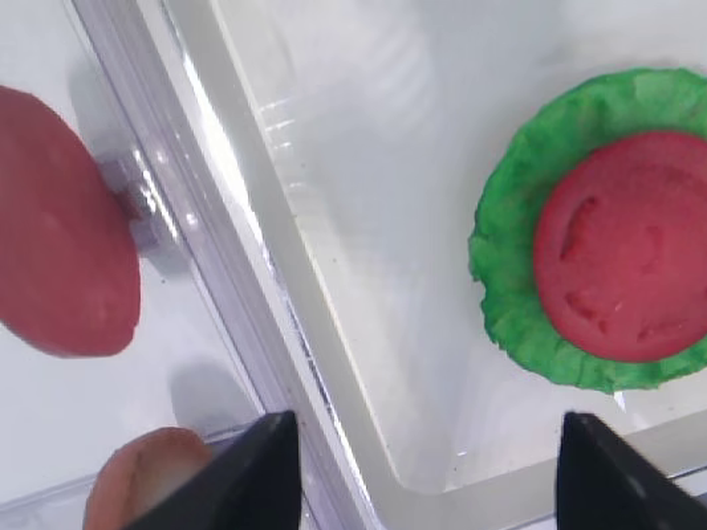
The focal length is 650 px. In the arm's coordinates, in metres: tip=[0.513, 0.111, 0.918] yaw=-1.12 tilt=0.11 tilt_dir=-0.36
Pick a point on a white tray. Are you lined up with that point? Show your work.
White tray: at (378, 111)
Where the gripper would land: (396, 259)
Offset right in the picture ≈ -0.006 m
Offset up in the picture ≈ 0.055 m
Picture right, in the arm's axes = (cos(yaw), sin(yaw)) = (cos(-1.12), sin(-1.12)) = (0.436, -0.900)
Picture up, in the arm's axes = (-sin(yaw), cos(yaw)) = (0.900, 0.436)
Move = offset right × picture right + offset up × picture up = -0.006 × (0.436, -0.900) + 0.055 × (0.900, 0.436) = (0.047, 0.029) m
Goal = tip + move = (0.513, 0.111) + (0.047, 0.029) = (0.560, 0.140) m
Distance to move = √(0.047² + 0.029²) = 0.055 m
Lined up (within 0.02 m)? 0.055 ≥ 0.02, so no
